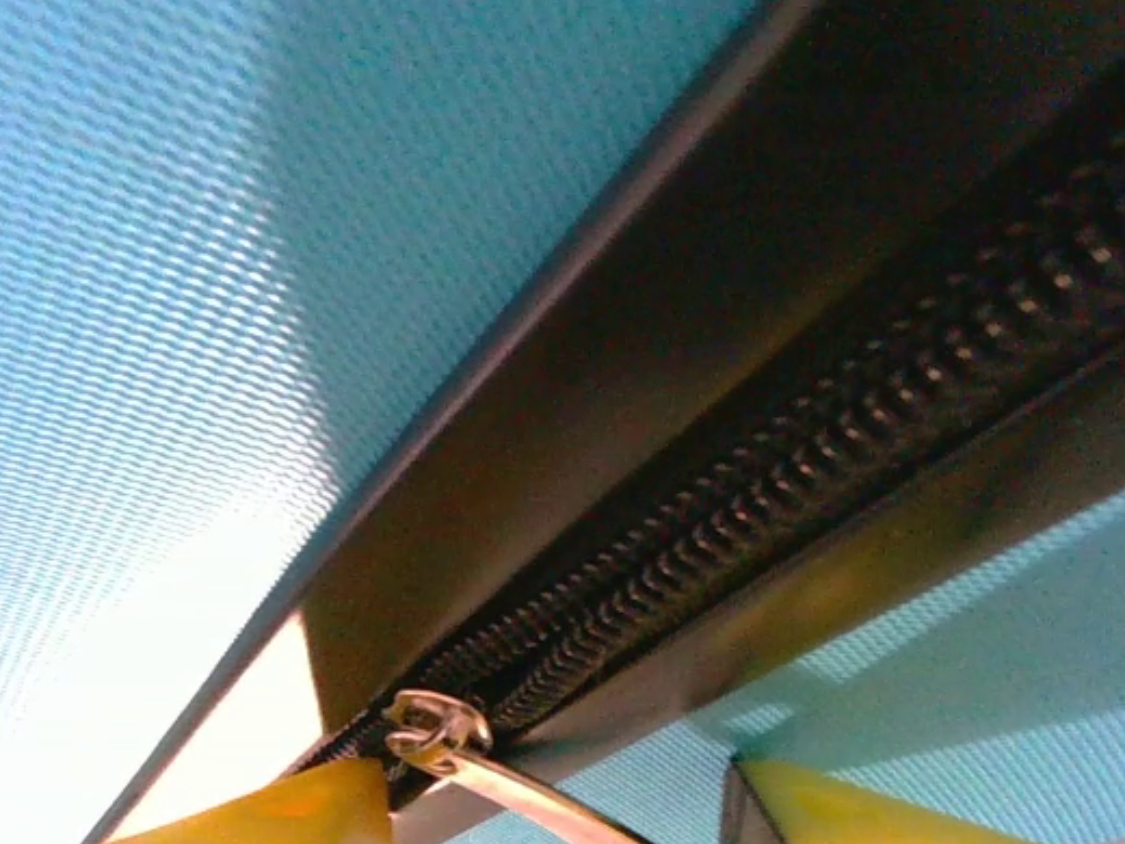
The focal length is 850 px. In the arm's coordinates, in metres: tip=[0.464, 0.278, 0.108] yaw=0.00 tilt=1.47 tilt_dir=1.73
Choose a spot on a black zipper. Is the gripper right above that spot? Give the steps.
Black zipper: pixel (1115, 217)
Spot straight below the gripper: (559, 801)
Offset right in the picture ≈ 0.073 m
Offset up in the picture ≈ -0.010 m (measured in the arm's xy plane; from this camera angle, the point appears above the landing spot)
Picture right, in the arm's axes = (cos(yaw), sin(yaw)) = (cos(0.00), sin(0.00)) = (1.000, 0.000)
Picture up, in the arm's axes = (-sin(yaw), cos(yaw)) = (0.000, 1.000)
Move = offset right × picture right + offset up × picture up = 0.073 × (1.000, 0.000) + (-0.010) × (0.000, 1.000) = (0.073, -0.010) m
New position = tip + move = (0.464, 0.278) + (0.073, -0.010) = (0.537, 0.268) m
Length of the move = √(0.073² + (-0.010)²) = 0.074 m
Lined up (within 0.02 m)? 0.074 ≥ 0.02, so no
